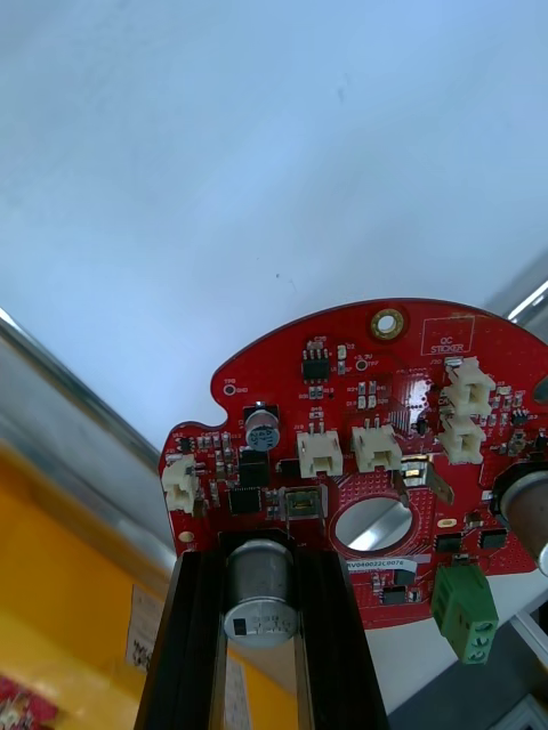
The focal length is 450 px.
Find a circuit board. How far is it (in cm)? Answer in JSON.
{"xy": [299, 429], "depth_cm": 10.3}
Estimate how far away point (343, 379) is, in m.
0.099
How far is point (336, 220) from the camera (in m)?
0.170
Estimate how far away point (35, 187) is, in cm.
14.9
